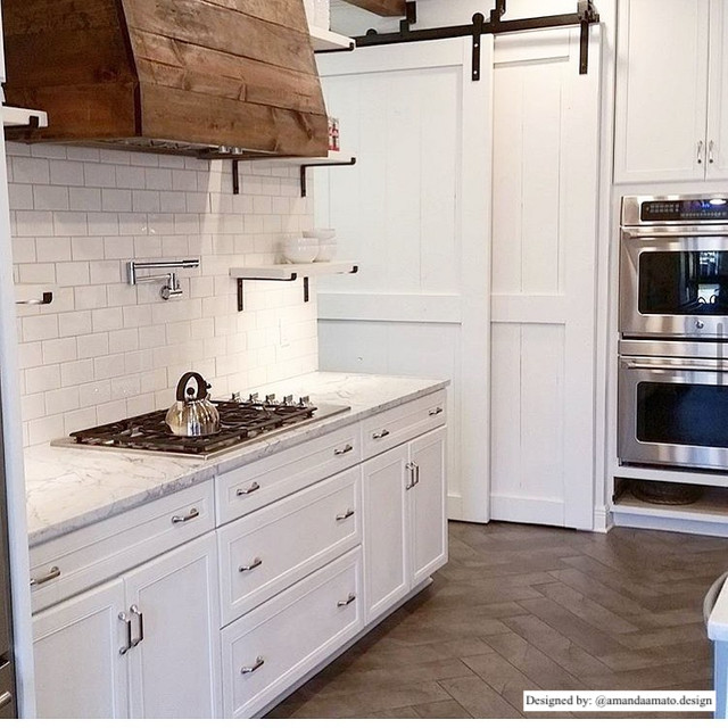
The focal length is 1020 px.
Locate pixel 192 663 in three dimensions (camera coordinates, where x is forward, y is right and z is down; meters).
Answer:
(2.68, -0.45, 0.79)

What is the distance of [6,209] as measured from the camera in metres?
1.80

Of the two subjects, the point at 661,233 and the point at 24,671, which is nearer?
the point at 24,671

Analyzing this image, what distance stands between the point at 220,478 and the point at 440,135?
276 centimetres

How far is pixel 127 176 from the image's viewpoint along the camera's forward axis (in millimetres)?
3275

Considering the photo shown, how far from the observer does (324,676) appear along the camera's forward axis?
3418mm

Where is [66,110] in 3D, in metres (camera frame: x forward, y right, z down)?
(2.78, -0.81, -0.69)

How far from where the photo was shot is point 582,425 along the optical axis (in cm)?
493

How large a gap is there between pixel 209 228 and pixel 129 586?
1.64 meters

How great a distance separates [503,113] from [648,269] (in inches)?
40.3

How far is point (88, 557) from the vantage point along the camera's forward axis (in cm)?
230

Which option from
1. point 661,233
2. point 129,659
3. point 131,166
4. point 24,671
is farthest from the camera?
point 661,233

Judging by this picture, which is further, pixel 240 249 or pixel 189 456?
pixel 240 249

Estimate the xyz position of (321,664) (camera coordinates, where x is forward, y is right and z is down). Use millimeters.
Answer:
(3436, -144, 1015)

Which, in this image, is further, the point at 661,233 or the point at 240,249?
the point at 661,233

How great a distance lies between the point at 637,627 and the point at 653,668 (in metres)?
0.36

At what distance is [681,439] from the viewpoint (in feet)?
15.8

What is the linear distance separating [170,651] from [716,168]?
327cm

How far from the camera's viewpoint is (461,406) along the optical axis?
507cm

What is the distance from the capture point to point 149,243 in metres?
3.40

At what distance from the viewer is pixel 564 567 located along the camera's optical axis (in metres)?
4.49

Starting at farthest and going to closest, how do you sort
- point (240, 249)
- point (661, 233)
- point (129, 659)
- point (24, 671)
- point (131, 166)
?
1. point (661, 233)
2. point (240, 249)
3. point (131, 166)
4. point (129, 659)
5. point (24, 671)

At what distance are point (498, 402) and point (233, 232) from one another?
1.84 metres
